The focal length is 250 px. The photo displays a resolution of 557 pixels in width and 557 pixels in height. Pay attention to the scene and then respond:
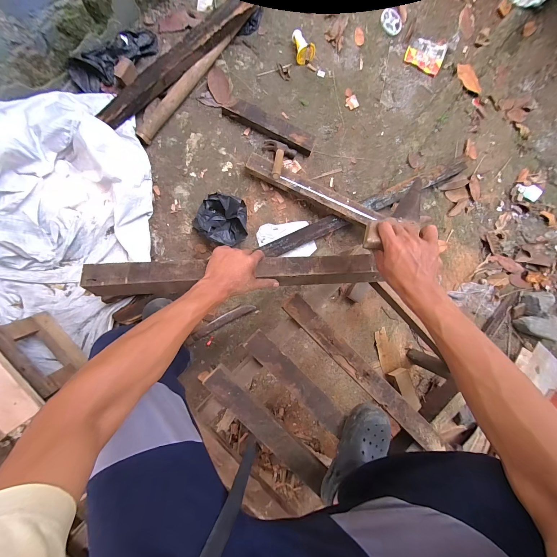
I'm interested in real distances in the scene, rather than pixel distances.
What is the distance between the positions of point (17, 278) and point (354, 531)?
111.3cm

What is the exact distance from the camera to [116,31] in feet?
2.863

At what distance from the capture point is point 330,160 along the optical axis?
3.221ft

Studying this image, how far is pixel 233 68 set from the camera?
941 millimetres

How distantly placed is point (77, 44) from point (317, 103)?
2.684ft

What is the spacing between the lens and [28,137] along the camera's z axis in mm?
730

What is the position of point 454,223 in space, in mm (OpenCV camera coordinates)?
(725, -225, 1047)

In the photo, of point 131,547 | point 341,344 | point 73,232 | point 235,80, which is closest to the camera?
point 131,547

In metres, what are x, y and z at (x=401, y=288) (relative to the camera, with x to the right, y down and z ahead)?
(0.187, 0.015, 0.385)

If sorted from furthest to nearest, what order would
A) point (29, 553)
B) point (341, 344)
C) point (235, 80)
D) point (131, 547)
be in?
point (235, 80) → point (341, 344) → point (131, 547) → point (29, 553)

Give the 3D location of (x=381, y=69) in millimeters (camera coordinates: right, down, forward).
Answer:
(408, -827, 1005)

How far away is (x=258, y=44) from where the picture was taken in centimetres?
94.5

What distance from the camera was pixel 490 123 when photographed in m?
1.031

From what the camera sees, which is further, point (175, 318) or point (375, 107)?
point (375, 107)

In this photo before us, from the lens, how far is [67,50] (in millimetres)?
808

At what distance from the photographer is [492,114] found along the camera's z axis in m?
1.027

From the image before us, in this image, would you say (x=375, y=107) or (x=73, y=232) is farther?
(x=375, y=107)

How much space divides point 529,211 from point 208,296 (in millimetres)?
1365

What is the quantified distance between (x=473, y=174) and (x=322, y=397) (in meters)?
1.050

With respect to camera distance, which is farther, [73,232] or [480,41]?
[480,41]

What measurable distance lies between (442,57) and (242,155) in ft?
2.948

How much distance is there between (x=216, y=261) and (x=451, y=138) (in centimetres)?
112.1

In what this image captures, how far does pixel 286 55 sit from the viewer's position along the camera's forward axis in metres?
0.957
